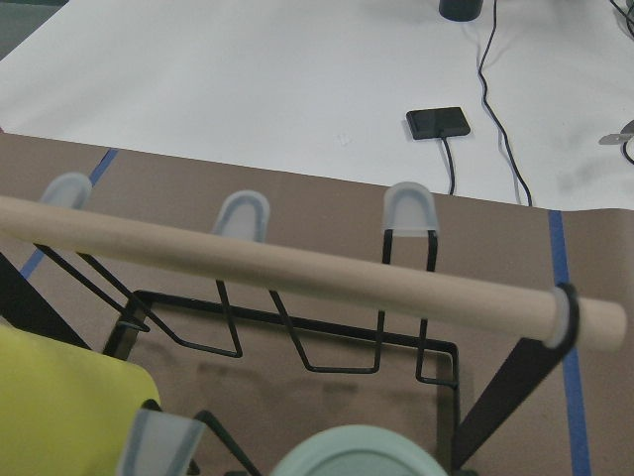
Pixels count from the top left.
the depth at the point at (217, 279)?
5.7 in

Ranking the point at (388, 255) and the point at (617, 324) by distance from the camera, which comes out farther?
the point at (388, 255)

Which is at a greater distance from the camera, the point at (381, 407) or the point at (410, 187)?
the point at (381, 407)

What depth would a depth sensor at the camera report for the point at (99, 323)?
13.0 in

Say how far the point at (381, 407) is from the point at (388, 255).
5.8 in

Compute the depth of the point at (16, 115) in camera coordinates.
25.7 in

